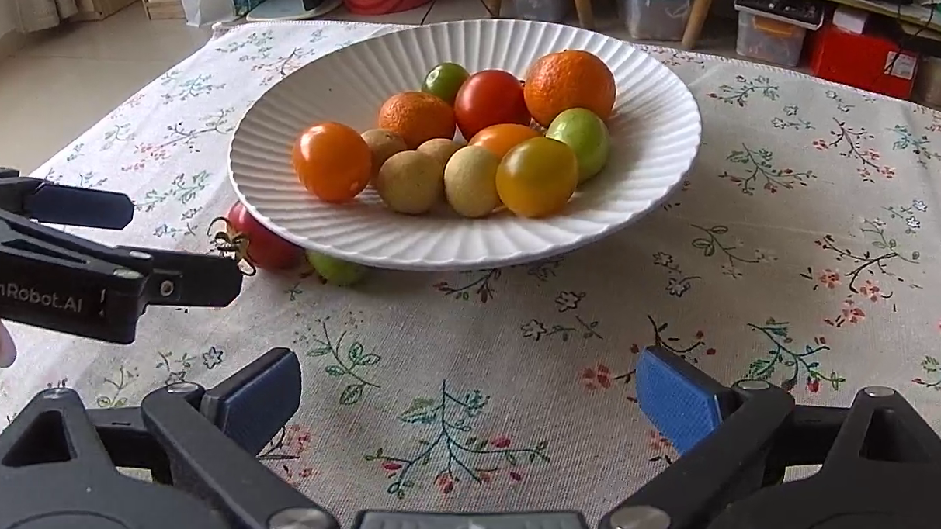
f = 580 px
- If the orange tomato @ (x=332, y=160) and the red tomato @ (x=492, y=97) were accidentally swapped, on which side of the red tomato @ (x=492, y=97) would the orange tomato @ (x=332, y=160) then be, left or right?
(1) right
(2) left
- 1
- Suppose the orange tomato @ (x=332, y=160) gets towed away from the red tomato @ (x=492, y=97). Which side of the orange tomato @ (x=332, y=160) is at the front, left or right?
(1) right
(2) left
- 2
